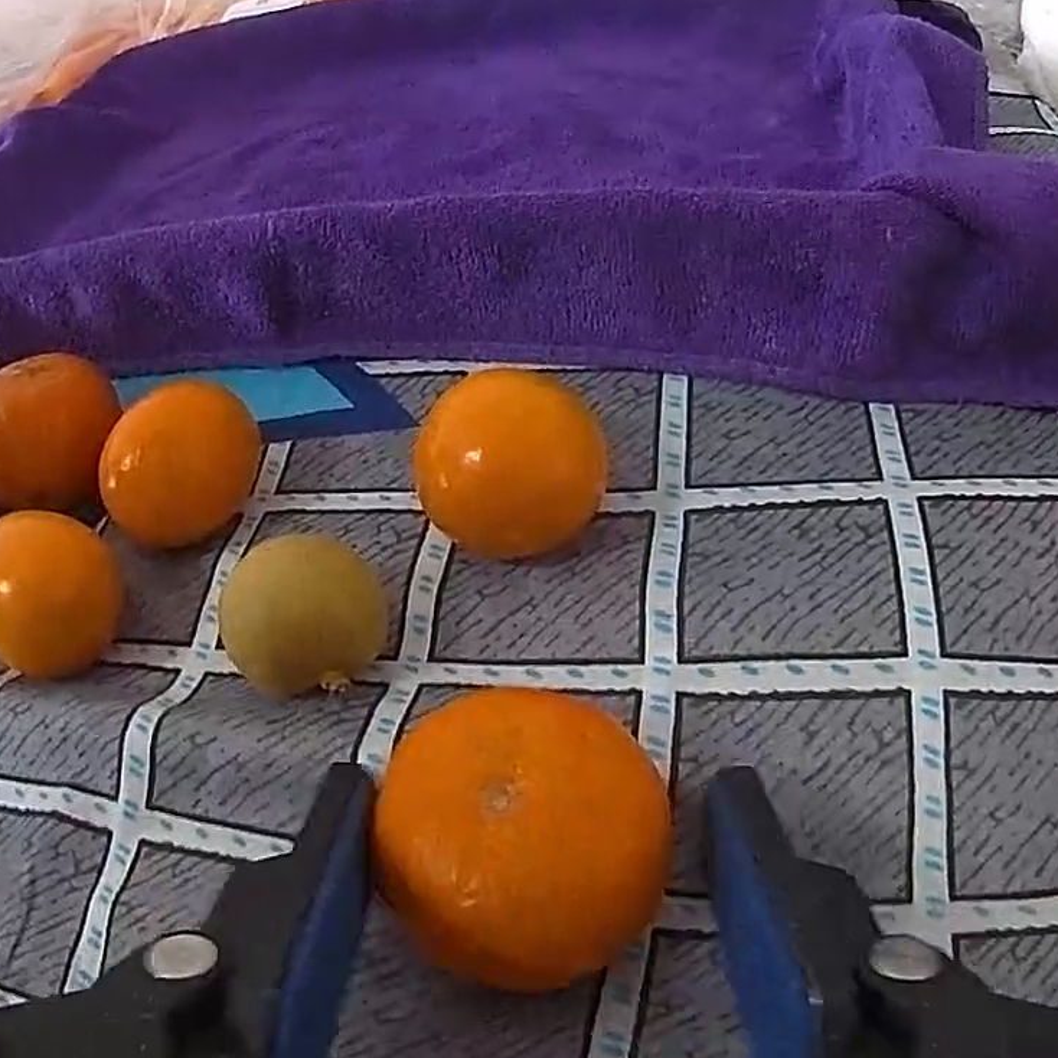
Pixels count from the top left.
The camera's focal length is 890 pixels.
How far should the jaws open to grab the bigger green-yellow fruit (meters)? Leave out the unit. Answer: 0.028
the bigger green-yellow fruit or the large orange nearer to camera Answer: large orange
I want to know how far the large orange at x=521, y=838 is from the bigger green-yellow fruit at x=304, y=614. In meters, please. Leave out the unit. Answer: 0.057
